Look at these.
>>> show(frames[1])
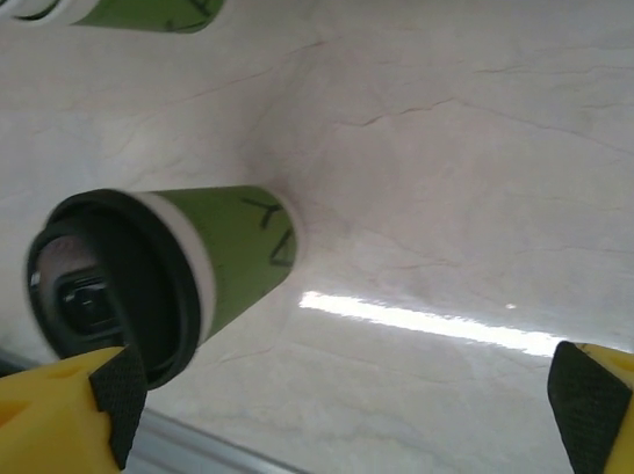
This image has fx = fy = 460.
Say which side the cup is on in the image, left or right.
left
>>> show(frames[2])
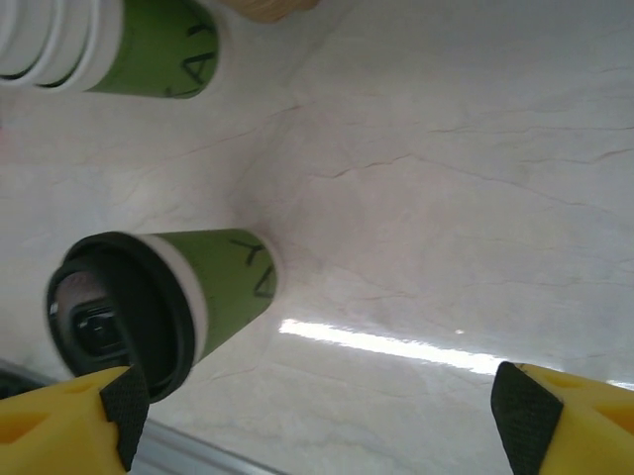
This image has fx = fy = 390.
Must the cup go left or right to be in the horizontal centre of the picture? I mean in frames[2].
right
